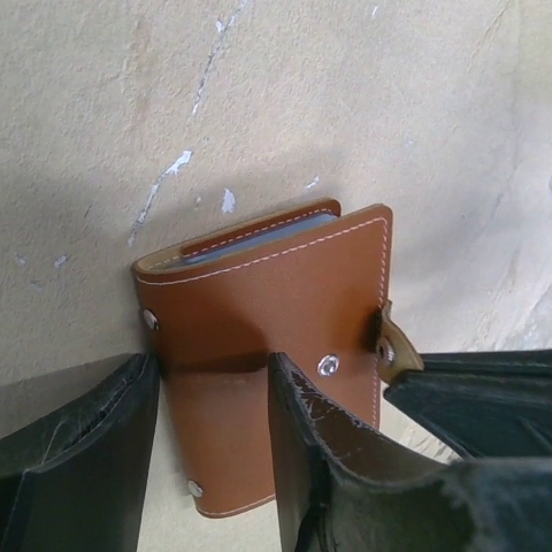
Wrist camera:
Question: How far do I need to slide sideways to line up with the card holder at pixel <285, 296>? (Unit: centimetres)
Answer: Just about 2.2 centimetres right.

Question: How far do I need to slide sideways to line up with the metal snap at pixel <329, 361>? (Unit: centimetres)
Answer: Just about 3.9 centimetres right.

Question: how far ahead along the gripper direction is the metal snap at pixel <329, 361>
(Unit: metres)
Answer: Close to 0.011 metres.

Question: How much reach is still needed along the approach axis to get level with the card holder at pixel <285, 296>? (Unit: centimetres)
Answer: Something like 1.4 centimetres.

